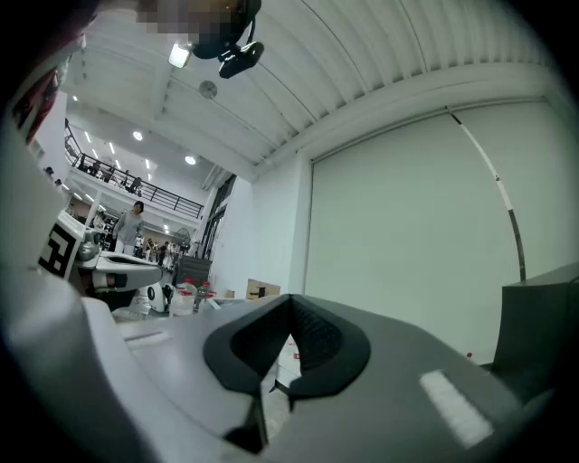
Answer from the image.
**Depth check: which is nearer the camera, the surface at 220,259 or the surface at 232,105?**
the surface at 232,105

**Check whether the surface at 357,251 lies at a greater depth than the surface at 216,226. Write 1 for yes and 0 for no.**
0

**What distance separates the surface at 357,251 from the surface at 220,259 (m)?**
2.46 meters

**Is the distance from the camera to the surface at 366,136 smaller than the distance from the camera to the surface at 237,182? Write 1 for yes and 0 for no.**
1

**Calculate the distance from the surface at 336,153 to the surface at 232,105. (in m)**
1.45 meters

